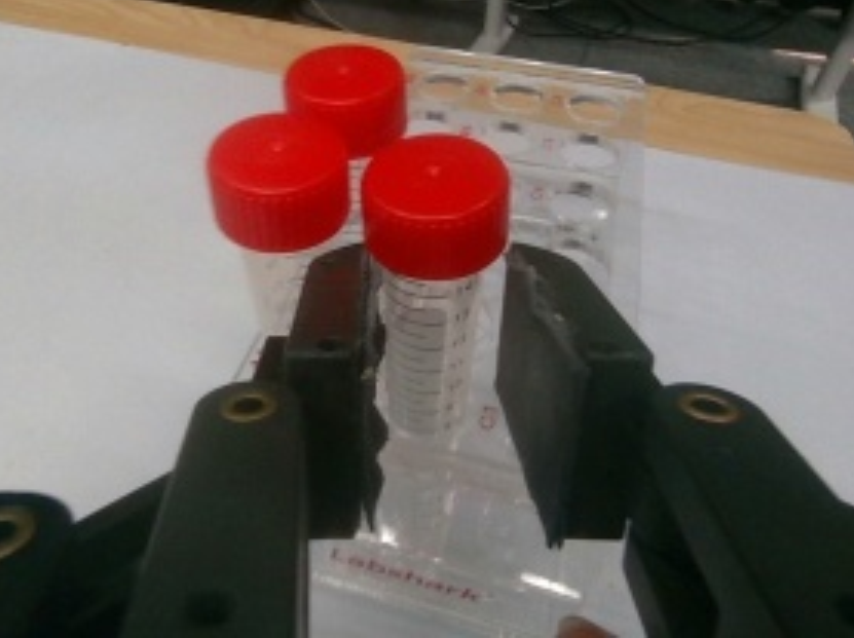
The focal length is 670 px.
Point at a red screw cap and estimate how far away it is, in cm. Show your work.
Location: (343, 84)
Edge pixels: (288, 100), (405, 100)
Size in pixels = 405 - 288 = 117 px
Real size ≈ 1.9 cm
Distance = focal length × real size / size in pixels = 670 × 1.9 / 117 = 10.9 cm
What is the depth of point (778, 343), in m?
0.228
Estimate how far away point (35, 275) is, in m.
0.257
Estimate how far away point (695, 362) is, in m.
0.223
